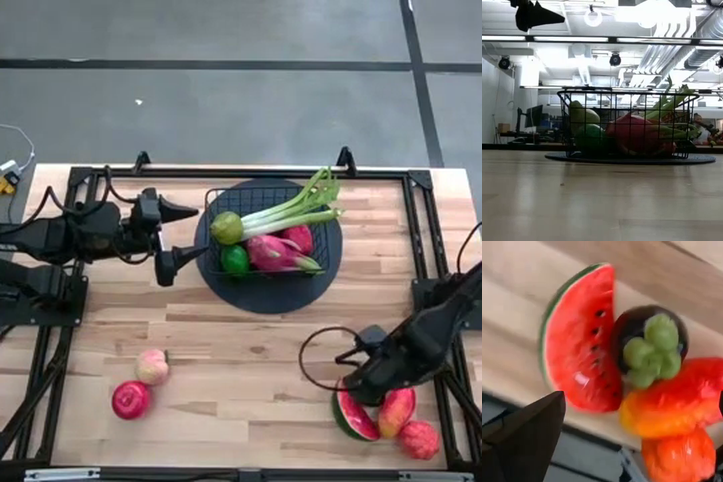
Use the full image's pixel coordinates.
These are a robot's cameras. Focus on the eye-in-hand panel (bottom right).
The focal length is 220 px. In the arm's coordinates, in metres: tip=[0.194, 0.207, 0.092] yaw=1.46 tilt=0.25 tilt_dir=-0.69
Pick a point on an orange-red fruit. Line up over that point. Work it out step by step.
Orange-red fruit: at (678, 455)
Going straight down, the gripper lands at: (651, 347)
Offset right in the picture ≈ 0.034 m
Offset up in the picture ≈ -0.113 m
Picture right, in the arm's axes = (cos(yaw), sin(yaw)) = (cos(1.46), sin(1.46)) = (0.111, 0.994)
Picture up, in the arm's axes = (-sin(yaw), cos(yaw)) = (-0.994, 0.111)
Move = offset right * picture right + offset up * picture up = 0.034 * (0.111, 0.994) + (-0.113) * (-0.994, 0.111) = (0.116, 0.021) m
New position = tip + move = (0.194, 0.207) + (0.116, 0.021) = (0.310, 0.228) m
Distance to move = sqrt(0.116^2 + 0.021^2) = 0.118 m
Already lined up (within 0.02 m)? 0.118 >= 0.02, so no
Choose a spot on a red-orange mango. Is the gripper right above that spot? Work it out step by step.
Red-orange mango: at (688, 398)
Going straight down, the gripper lands at: (651, 347)
Offset right in the picture ≈ 0.032 m
Offset up in the picture ≈ -0.040 m
Picture right, in the arm's axes = (cos(yaw), sin(yaw)) = (cos(1.46), sin(1.46)) = (0.111, 0.994)
Picture up, in the arm's axes = (-sin(yaw), cos(yaw)) = (-0.994, 0.111)
Move = offset right * picture right + offset up * picture up = 0.032 * (0.111, 0.994) + (-0.040) * (-0.994, 0.111) = (0.043, 0.027) m
New position = tip + move = (0.194, 0.207) + (0.043, 0.027) = (0.237, 0.234) m
Distance to move = sqrt(0.043^2 + 0.027^2) = 0.051 m
Lined up (within 0.02 m)? 0.051 >= 0.02, so no
